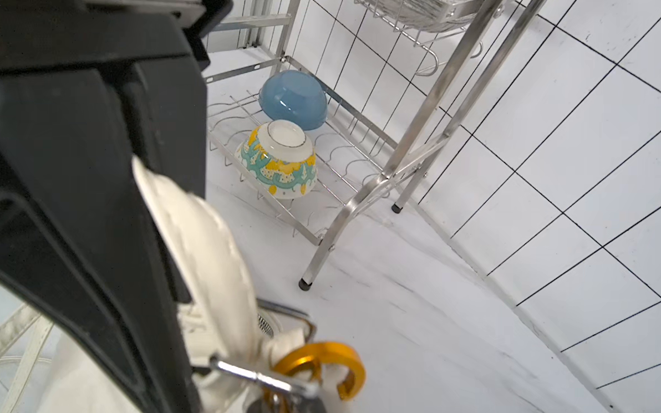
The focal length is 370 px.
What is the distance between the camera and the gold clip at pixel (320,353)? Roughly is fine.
The gold clip at pixel (320,353) sits about 4in away.
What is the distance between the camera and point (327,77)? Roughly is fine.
Point (327,77) sits about 29in away.
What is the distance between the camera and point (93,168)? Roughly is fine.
Point (93,168) sits about 3in away.
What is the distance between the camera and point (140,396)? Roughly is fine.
Point (140,396) sits about 3in away.
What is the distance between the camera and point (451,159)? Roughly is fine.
Point (451,159) sits about 24in away.
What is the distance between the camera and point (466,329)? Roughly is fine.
Point (466,329) sits about 21in away.
